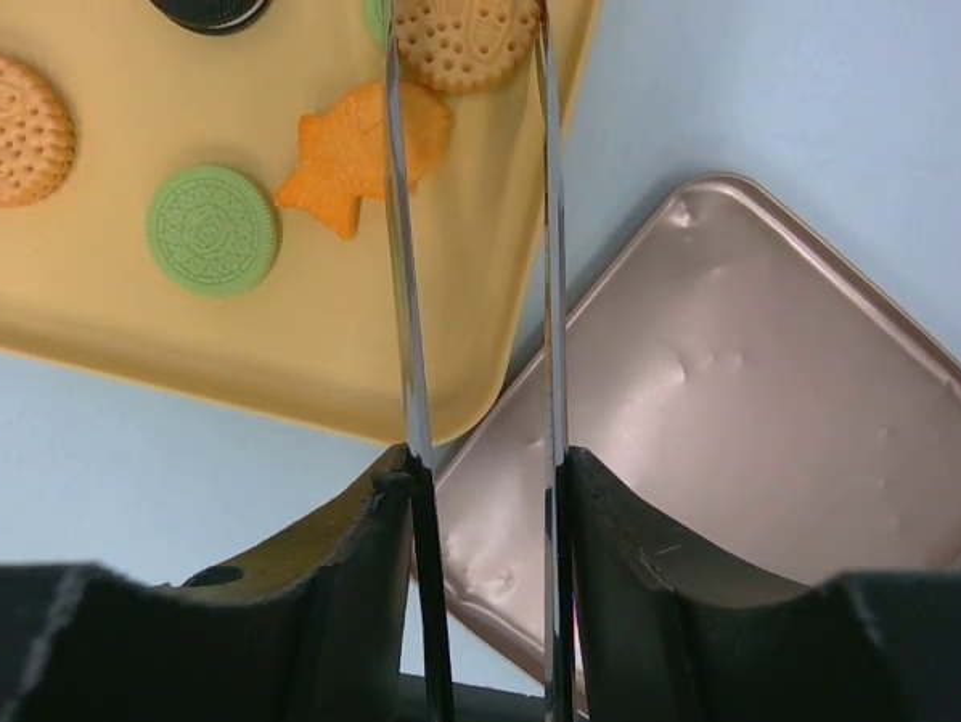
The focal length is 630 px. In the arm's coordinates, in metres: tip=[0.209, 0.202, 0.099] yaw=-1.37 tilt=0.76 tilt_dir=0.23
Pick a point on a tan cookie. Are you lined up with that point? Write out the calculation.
Tan cookie: at (23, 124)
Going straight down, the gripper lands at: (499, 408)
Offset right in the image ≈ -0.156 m
Offset up in the image ≈ 0.097 m
Image right, in the arm's axes = (cos(yaw), sin(yaw)) = (cos(-1.37), sin(-1.37)) = (0.199, -0.980)
Image up, in the arm's axes = (-sin(yaw), cos(yaw)) = (0.980, 0.199)
Move = offset right × image right + offset up × image up = -0.156 × (0.199, -0.980) + 0.097 × (0.980, 0.199) = (0.064, 0.172) m
Target = tip + move = (0.209, 0.202) + (0.064, 0.172) = (0.273, 0.374) m
Distance to move = √(0.064² + 0.172²) = 0.184 m
Lined up (within 0.02 m)? 0.184 ≥ 0.02, so no
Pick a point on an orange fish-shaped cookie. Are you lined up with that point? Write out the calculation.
Orange fish-shaped cookie: at (339, 169)
Going straight down, the gripper lands at: (499, 408)
Offset right in the image ≈ -0.051 m
Offset up in the image ≈ 0.081 m
Image right, in the arm's axes = (cos(yaw), sin(yaw)) = (cos(-1.37), sin(-1.37)) = (0.199, -0.980)
Image up, in the arm's axes = (-sin(yaw), cos(yaw)) = (0.980, 0.199)
Move = offset right × image right + offset up × image up = -0.051 × (0.199, -0.980) + 0.081 × (0.980, 0.199) = (0.069, 0.066) m
Target = tip + move = (0.209, 0.202) + (0.069, 0.066) = (0.278, 0.268) m
Distance to move = √(0.069² + 0.066²) = 0.095 m
Lined up (within 0.02 m)? 0.095 ≥ 0.02, so no
